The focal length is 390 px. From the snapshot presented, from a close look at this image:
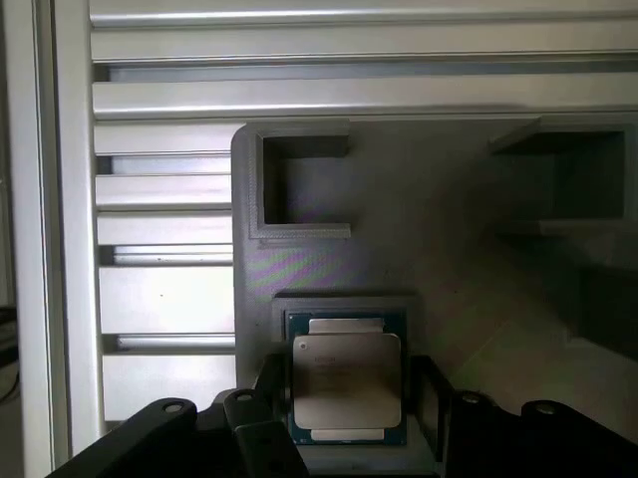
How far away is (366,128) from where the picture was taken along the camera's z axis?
161 millimetres

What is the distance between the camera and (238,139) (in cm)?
16.3

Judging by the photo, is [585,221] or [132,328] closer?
[585,221]

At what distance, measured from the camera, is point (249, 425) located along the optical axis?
0.09 meters

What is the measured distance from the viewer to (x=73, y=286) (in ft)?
0.57

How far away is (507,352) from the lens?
16.4 centimetres

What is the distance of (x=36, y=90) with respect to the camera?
0.551ft

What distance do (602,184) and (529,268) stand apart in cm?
4.3

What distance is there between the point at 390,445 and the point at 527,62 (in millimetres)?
169

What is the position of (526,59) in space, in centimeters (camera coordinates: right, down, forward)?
(8.8, -7.8, 16.5)

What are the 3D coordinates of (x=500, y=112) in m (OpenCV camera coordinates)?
(0.078, -0.056, 0.165)

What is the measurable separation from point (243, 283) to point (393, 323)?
6.3cm

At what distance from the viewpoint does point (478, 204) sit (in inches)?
6.33

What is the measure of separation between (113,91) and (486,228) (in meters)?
0.17

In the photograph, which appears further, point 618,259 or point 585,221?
point 618,259

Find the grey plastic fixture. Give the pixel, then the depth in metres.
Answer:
(329, 264), 0.163 metres

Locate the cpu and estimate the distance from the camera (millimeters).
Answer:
(346, 383), 149 millimeters

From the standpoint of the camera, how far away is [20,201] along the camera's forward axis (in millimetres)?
169
